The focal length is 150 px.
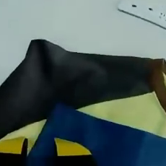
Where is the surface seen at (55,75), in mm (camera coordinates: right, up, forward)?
(-33, 9, 182)

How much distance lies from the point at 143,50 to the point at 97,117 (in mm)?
120

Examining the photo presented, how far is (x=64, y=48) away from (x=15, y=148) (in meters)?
0.157

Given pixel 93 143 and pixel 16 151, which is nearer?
pixel 16 151

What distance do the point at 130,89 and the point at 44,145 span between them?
110mm

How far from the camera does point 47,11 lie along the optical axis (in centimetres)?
27.1

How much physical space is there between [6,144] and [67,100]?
0.278ft

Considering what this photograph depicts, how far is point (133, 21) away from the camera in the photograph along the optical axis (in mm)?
242

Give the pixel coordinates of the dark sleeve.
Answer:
(67, 82)

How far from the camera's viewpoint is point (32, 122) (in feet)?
0.503

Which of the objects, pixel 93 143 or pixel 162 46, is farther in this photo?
pixel 162 46

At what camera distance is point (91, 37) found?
225 mm

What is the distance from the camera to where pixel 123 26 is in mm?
234

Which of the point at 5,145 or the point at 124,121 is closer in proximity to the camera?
the point at 5,145

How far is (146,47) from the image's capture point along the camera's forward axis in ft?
0.691

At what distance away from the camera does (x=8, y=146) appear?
0.312ft

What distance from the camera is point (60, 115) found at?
0.154 meters

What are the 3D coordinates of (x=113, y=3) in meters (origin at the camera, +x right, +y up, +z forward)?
(0.070, 0.152, 0.272)

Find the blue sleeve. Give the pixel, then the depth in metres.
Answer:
(125, 146), 0.133 metres
